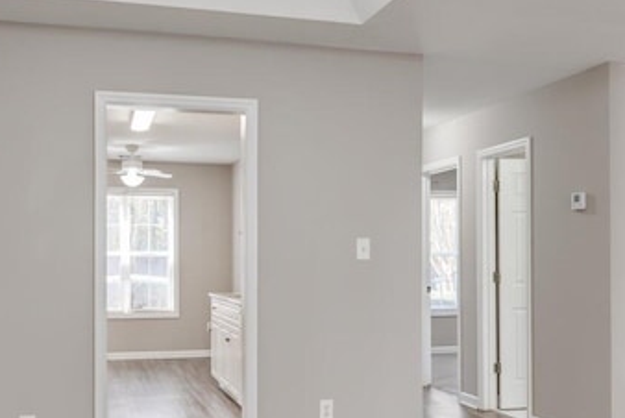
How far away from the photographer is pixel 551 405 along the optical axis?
16.9 ft

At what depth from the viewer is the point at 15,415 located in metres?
3.74

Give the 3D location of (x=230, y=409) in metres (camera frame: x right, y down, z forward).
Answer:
(-0.67, 1.62, 6.06)

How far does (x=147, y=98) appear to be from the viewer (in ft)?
13.3

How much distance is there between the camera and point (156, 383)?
7338 mm

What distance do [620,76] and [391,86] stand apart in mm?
1424

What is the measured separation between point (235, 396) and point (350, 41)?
131 inches

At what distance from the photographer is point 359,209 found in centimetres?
442

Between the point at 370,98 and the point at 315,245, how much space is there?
913 millimetres

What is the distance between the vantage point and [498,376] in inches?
239

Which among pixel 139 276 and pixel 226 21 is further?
pixel 139 276

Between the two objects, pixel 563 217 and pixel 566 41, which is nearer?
pixel 566 41

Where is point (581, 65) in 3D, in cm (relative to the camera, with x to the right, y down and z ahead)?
(165, -88, 481)

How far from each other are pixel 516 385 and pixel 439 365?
2570mm

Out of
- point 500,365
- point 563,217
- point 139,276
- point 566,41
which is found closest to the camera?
point 566,41

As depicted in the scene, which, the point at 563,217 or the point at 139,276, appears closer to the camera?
the point at 563,217

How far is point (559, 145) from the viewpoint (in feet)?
17.1

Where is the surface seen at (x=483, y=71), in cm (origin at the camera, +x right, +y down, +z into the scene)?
(108, -87, 493)

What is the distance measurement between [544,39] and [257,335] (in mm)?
2245

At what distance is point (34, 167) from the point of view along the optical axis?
385 cm

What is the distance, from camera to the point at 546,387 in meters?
5.22

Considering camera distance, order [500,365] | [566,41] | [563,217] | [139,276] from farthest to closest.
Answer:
[139,276] → [500,365] → [563,217] → [566,41]

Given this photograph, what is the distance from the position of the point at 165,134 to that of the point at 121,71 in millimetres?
3462
